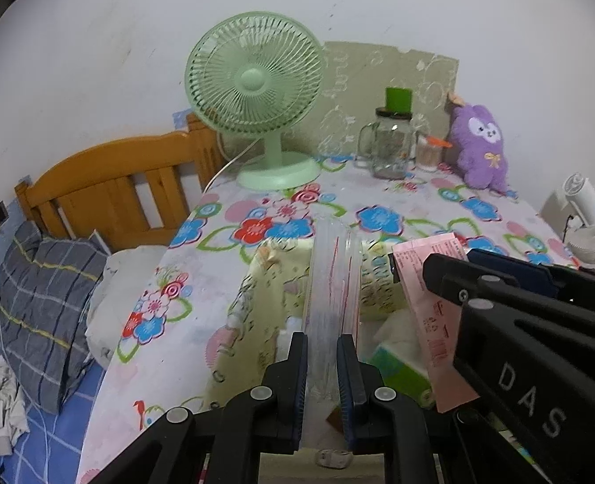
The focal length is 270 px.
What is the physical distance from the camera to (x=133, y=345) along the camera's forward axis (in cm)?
24.5

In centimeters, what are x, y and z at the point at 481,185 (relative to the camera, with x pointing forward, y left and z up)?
(48.3, -39.2, 13.3)

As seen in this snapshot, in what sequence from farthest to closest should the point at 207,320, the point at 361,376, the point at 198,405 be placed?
the point at 207,320, the point at 198,405, the point at 361,376

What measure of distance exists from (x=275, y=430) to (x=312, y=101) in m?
0.437

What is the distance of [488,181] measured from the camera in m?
0.476

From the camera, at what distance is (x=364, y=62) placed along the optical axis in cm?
49.7

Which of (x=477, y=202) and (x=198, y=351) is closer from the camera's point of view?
(x=198, y=351)

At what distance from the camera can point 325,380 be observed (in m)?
0.118

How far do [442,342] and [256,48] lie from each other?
40.5 centimetres

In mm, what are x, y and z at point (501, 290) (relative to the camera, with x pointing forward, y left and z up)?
(62, -59, -13)

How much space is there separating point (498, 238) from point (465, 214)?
77 millimetres

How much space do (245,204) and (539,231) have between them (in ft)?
1.824

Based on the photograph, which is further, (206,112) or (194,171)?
(194,171)

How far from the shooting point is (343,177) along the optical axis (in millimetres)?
532

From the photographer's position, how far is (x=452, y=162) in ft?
1.870

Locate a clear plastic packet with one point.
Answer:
(332, 288)

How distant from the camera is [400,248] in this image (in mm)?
146

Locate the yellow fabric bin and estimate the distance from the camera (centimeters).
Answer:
[263, 297], 19.3 centimeters

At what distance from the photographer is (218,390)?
0.119 meters
